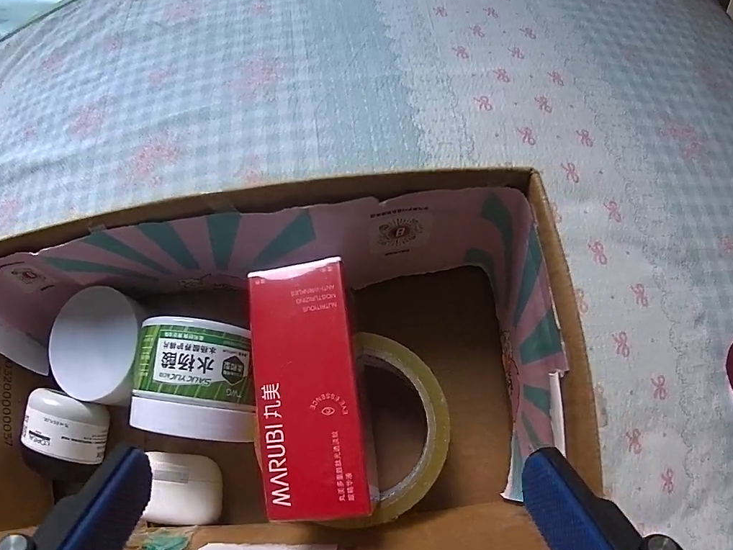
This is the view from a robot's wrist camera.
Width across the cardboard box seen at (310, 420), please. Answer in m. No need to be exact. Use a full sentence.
The true width of the cardboard box seen at (310, 420) is 0.04 meters.

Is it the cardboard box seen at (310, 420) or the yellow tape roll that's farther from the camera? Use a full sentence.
Measured from the camera, the farther of the cardboard box seen at (310, 420) and the yellow tape roll is the yellow tape roll.

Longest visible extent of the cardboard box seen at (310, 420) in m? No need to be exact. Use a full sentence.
The physical length of the cardboard box seen at (310, 420) comes to roughly 0.10 meters.

